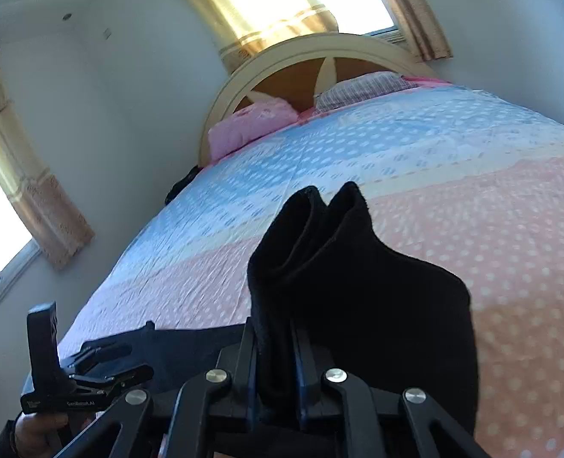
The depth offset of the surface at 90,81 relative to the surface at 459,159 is 1.267 m.
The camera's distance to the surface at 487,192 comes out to 0.294 m.
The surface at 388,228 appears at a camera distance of 0.335 m.
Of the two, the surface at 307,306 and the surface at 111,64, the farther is the surface at 111,64.
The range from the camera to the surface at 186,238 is 0.683 m.
